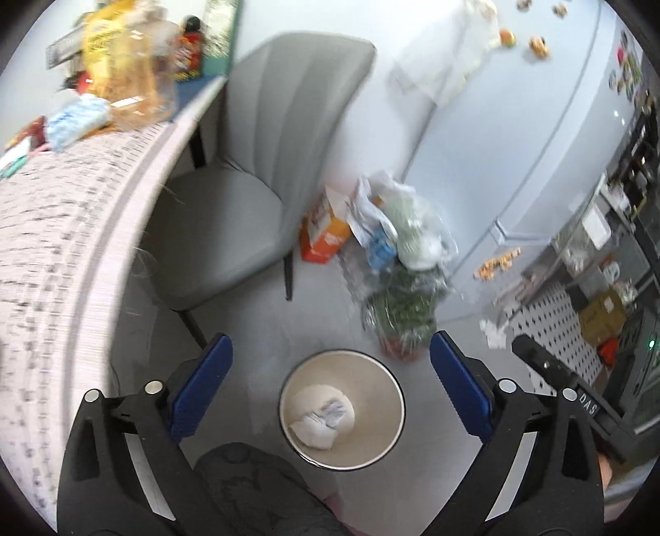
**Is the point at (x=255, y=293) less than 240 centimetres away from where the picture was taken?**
Yes.

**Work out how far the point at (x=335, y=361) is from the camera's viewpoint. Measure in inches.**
It's 19.9 inches away.

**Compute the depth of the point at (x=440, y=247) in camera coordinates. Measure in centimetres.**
I'd estimate 75.3 centimetres.

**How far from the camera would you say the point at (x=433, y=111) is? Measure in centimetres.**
Roughly 80.6 centimetres.

